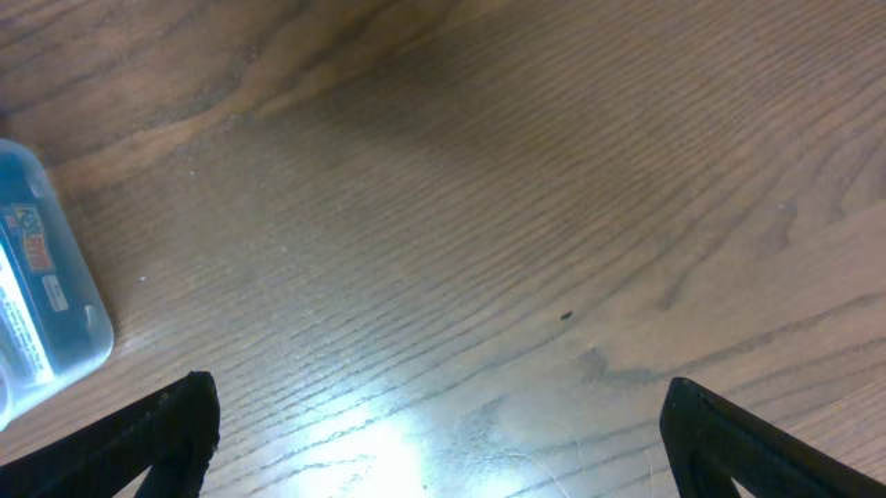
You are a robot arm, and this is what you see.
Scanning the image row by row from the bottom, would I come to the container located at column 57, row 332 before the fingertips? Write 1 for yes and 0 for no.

0.

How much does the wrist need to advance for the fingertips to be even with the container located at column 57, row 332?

8.1 centimetres.

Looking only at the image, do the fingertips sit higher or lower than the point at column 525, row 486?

Higher.

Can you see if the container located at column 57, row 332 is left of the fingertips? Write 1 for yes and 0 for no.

1

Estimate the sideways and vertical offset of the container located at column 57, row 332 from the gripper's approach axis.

Left by 16.0 centimetres and down by 3.9 centimetres.

